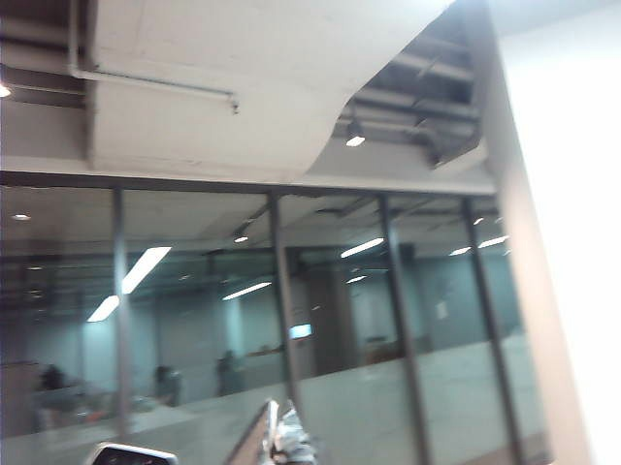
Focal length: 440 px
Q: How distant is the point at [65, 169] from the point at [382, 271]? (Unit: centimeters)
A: About 262 cm
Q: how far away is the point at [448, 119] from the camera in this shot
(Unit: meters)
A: About 4.14 m
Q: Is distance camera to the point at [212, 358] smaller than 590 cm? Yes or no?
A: Yes
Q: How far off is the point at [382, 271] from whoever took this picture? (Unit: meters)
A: About 4.02 m
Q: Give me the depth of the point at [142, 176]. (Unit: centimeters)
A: About 285 cm
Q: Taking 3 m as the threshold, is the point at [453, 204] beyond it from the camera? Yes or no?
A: Yes
